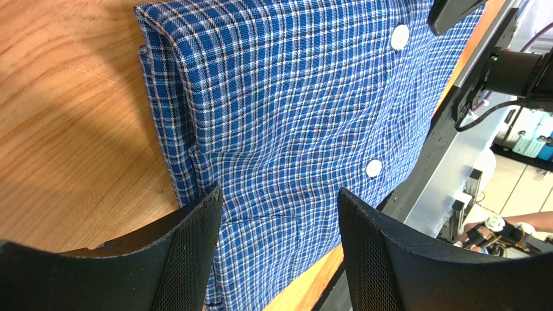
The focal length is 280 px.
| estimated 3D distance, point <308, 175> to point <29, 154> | 13.6 centimeters. |
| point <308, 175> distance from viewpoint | 18.1 centimeters. |
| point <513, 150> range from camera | 344.2 centimeters. |
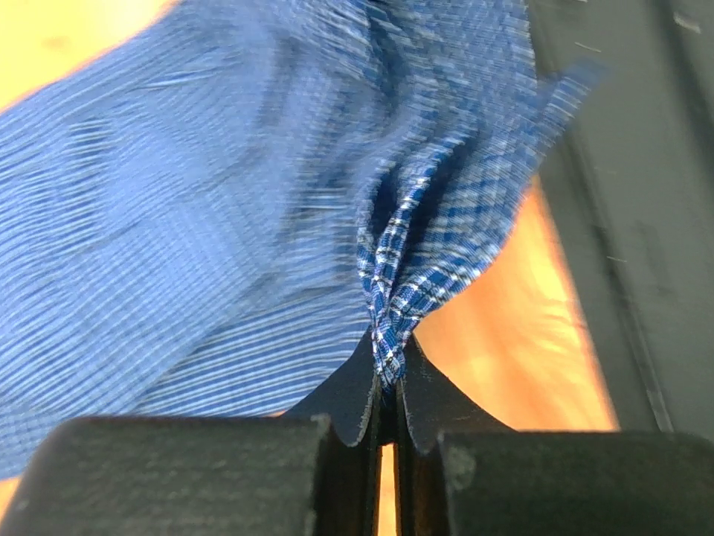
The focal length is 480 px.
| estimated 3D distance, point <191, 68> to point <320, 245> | 14.1 centimeters. |
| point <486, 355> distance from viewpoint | 26.1 centimeters. |
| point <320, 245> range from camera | 28.5 centimeters. |
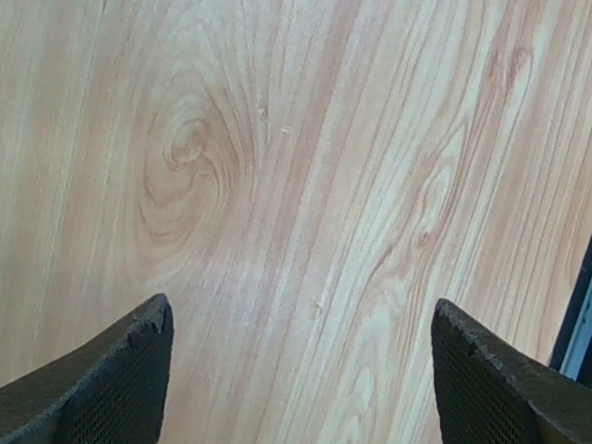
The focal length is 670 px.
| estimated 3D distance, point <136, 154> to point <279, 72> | 5.3 centimeters. |
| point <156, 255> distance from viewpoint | 21.8 centimeters. |
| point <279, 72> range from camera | 21.7 centimeters. |
